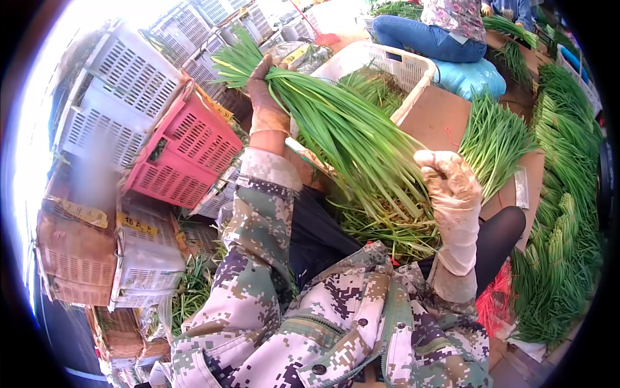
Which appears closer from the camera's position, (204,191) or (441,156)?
(441,156)

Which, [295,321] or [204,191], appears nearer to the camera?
[295,321]

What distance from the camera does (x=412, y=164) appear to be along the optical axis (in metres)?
0.274

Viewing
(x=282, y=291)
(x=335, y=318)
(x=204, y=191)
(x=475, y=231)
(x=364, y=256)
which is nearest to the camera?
(x=475, y=231)

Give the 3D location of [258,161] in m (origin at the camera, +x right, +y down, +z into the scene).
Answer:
(-0.082, -0.044, 0.310)

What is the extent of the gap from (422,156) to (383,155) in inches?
2.54

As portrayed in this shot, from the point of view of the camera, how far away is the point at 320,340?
0.607 ft

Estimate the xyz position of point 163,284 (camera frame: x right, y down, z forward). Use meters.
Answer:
(-0.635, 0.416, 0.609)

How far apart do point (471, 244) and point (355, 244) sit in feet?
0.928

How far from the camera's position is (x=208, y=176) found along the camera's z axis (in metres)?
0.732

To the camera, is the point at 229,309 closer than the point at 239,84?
Yes

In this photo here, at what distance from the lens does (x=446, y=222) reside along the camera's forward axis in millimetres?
200

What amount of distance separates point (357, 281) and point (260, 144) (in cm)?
28.8

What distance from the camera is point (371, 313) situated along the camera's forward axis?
23.4 centimetres

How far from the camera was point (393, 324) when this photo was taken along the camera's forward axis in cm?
20.2

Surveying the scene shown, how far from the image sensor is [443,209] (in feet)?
0.657

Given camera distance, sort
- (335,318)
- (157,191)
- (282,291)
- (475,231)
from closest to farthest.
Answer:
1. (475,231)
2. (335,318)
3. (282,291)
4. (157,191)

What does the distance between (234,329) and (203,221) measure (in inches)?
36.94

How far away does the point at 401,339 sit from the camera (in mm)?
173

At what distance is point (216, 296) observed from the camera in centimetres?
20.0

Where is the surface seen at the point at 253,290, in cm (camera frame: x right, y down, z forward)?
(-7.5, 13.4, 22.9)

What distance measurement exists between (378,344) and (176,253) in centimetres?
78.1

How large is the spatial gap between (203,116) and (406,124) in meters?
0.698
